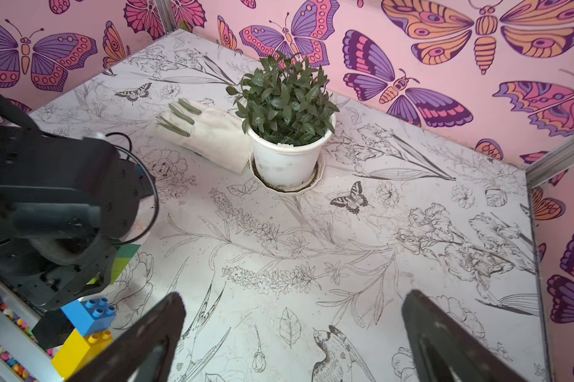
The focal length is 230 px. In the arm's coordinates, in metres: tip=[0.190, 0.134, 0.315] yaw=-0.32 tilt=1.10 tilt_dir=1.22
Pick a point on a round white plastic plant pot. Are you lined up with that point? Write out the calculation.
Round white plastic plant pot: pixel (284, 163)
Spot straight below the gripper: (282, 341)
Gap right in the image ≈ -0.008 m
Gap up in the image ≈ 0.241 m
Image right, in the arm's axes = (cos(yaw), sin(yaw)) = (cos(-0.32), sin(-0.32)) = (0.949, -0.315)
Image up, in the arm's axes = (-sin(yaw), cos(yaw)) = (0.315, 0.949)
Move = gap right · image right + gap up · image up = -0.008 · (0.949, -0.315) + 0.241 · (0.315, 0.949) = (0.068, 0.231) m
Goal = tip + move = (0.190, 0.134) + (0.068, 0.231) = (0.258, 0.365) m
Distance to move = √(0.068² + 0.231²) = 0.241 m
Lined up (within 0.02 m)? 0.241 ≥ 0.02, so no
